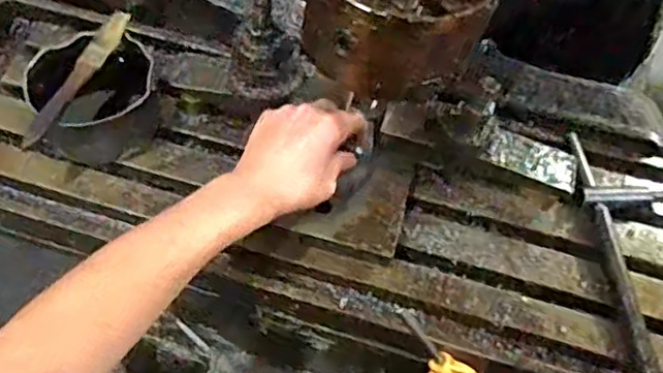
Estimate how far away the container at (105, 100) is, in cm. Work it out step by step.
Opposite edges: (23, 99), (161, 99)
Actual size across the view ≈ 12.1 cm
Size in the image = 161 - 23 = 138 px
Focal length ≈ 650 px
Depth = focal length · actual size / size in the image = 650 · 12.1 / 138 = 57.0 cm
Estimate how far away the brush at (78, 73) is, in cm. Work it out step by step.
Opposite edges: (126, 12), (26, 149)
Actual size across the view ≈ 14.2 cm
Size in the image = √((126 - 26)² + (149 - 12)²) = 170 px
Depth = focal length · actual size / size in the image = 650 · 14.2 / 170 = 54.3 cm
